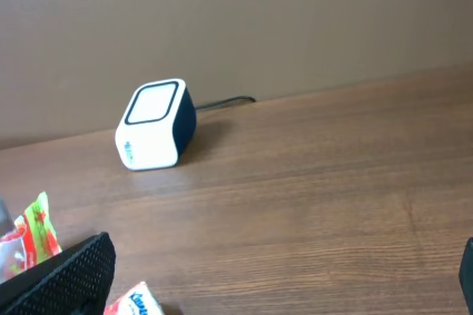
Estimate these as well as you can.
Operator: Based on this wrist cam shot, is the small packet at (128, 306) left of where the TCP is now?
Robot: yes
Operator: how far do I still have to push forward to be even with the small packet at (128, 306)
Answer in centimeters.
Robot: 11.2
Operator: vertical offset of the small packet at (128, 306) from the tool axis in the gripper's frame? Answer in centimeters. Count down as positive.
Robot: 16.5
